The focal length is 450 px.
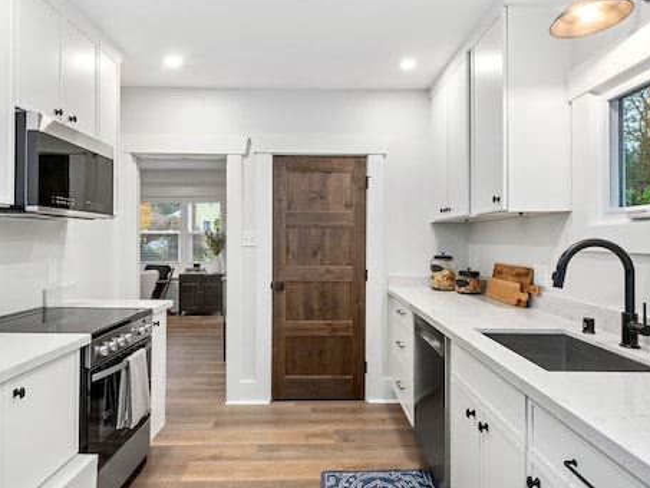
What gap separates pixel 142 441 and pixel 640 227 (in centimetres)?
264

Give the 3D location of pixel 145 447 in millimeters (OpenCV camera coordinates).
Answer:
(-1021, 1152, 2555)

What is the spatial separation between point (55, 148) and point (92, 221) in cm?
109

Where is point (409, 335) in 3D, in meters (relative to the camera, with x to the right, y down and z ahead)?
(0.56, 0.60, 2.95)

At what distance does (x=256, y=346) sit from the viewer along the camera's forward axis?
143 inches

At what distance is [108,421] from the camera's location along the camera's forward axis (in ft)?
6.72

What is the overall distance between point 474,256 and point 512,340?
164cm

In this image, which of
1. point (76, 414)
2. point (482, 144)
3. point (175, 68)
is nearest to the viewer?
point (76, 414)

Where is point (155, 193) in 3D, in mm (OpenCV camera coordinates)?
(-3029, -917, 7907)

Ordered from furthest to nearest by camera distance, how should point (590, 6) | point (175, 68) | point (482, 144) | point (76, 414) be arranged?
1. point (175, 68)
2. point (482, 144)
3. point (76, 414)
4. point (590, 6)

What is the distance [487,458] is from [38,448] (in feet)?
5.19

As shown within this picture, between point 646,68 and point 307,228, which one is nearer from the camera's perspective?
point 646,68

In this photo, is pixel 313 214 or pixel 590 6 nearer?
pixel 590 6

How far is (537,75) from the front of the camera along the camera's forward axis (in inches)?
88.2

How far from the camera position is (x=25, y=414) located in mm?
1485

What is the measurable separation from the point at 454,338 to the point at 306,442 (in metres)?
1.47

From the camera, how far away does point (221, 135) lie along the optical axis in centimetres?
361

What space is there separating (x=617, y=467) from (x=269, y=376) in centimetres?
297

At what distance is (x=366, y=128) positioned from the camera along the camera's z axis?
368 centimetres

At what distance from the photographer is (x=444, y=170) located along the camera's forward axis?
330 centimetres

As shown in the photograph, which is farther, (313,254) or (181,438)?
(313,254)

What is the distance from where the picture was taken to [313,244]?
3.66 m

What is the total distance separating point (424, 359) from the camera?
2.55 meters
